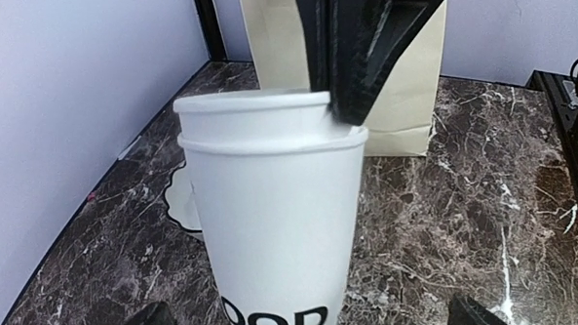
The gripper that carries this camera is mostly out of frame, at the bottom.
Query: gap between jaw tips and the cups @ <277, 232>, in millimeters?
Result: It measures 39 mm.
